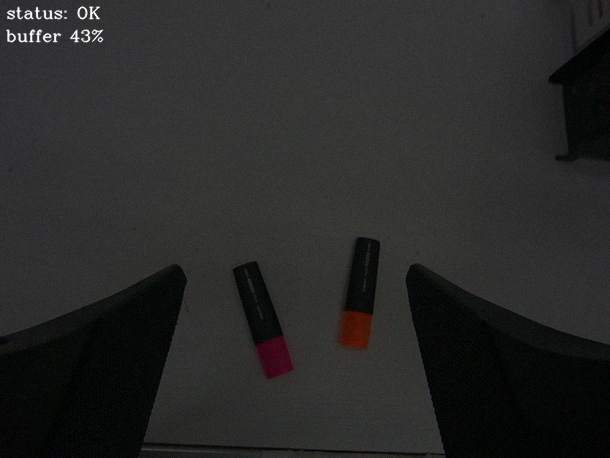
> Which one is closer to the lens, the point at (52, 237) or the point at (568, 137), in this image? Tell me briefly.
The point at (52, 237), by the look of it.
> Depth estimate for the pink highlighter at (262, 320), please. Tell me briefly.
About 33.4 cm.
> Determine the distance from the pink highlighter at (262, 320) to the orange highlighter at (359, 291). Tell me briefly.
Around 9.4 cm.
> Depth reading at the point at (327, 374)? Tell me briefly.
Estimated at 34.5 cm.
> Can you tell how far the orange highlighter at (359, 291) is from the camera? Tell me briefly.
About 35.0 cm from the camera.
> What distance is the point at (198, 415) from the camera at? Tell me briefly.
About 32.5 cm.
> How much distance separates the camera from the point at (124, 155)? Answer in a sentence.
It's roughly 36.4 cm from the lens.
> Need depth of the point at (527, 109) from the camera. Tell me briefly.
43.2 cm, roughly.
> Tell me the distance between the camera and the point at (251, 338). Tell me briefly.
Estimated at 34.4 cm.
